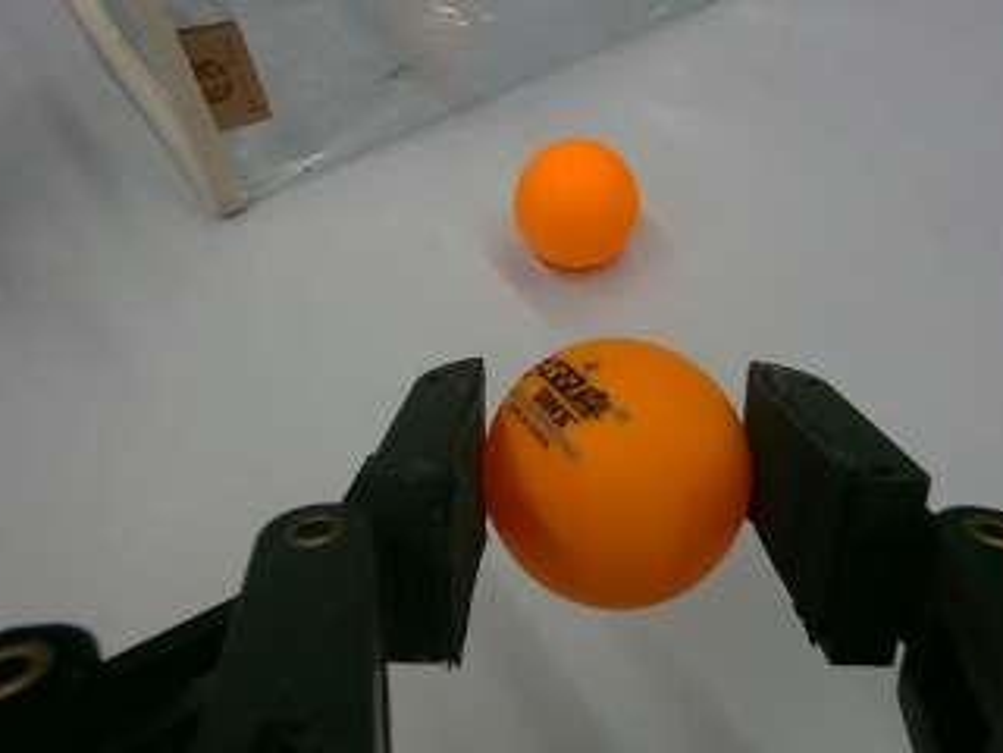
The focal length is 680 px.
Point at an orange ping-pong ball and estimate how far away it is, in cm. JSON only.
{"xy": [619, 450], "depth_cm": 7.1}
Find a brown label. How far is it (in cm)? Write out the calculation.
Position in the image: (211, 42)
Endpoints: (199, 83), (252, 63)
Size in the image = √((252 - 199)² + (83 - 63)²) = 57 px
Real size ≈ 1.7 cm
Depth = focal length × real size / size in the image = 680 × 1.7 / 57 = 20.3 cm
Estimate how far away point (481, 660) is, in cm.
16.6
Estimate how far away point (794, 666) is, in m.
0.167
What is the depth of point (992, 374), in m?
0.210
